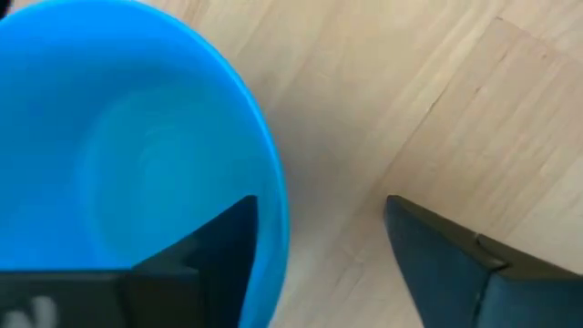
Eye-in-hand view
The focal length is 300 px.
With respect to the gripper tips, the lateral displacement of the light blue bowl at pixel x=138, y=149 is 4 in left.
Along the gripper's pointing direction, the light blue bowl lies ahead of the fingertips by 2 in.
